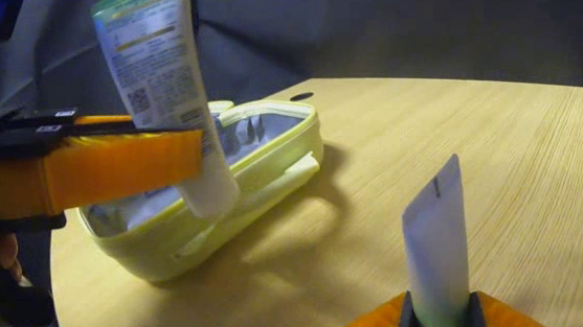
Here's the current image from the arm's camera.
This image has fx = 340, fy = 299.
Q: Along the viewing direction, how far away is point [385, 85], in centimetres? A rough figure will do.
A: The z-distance from the camera to point [385, 85] is 60 centimetres.
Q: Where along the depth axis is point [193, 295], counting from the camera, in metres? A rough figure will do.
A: In this image, the depth of point [193, 295] is roughly 0.27 metres.
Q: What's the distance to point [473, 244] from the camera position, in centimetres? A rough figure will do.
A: From the viewpoint of this photo, point [473, 244] is 20 centimetres away.
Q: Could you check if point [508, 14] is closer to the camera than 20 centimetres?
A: No.
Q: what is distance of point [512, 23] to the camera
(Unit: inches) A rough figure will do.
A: Relative to the camera, point [512, 23] sits at a depth of 14 inches.
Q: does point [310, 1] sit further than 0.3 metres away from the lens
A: Yes.
